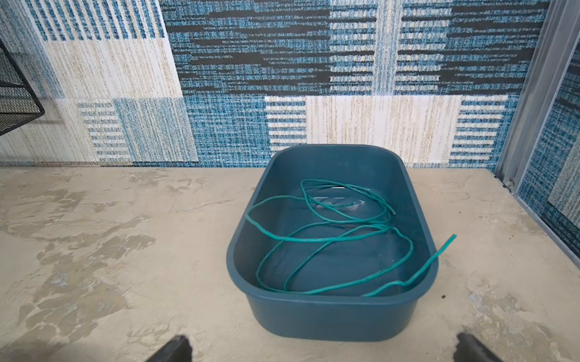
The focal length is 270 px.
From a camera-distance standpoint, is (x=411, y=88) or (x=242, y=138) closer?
(x=411, y=88)

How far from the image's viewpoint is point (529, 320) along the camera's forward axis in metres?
0.205

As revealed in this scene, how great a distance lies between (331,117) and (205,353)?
369mm

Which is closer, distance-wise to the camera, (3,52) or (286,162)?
(286,162)

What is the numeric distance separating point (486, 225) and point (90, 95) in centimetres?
65.6

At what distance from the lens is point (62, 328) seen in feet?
0.842

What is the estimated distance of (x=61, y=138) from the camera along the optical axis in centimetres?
57.7

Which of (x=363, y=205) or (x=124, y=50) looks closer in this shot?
(x=363, y=205)

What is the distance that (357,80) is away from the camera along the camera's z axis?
43.8cm

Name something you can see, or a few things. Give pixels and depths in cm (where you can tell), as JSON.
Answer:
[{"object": "blue tray", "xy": [330, 316], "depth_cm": 18.0}, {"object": "teal cord", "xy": [308, 240]}]

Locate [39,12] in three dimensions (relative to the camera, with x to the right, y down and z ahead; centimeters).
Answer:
(-37.7, -23.8, 48.5)

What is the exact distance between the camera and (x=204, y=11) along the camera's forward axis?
0.439 metres

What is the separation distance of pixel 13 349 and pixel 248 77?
39.8cm

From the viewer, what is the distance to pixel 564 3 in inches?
12.77

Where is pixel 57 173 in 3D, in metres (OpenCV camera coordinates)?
(-0.399, -0.010, 0.531)

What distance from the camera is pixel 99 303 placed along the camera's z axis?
27.5 cm

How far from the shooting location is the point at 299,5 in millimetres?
410

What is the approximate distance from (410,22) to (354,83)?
4.33 inches
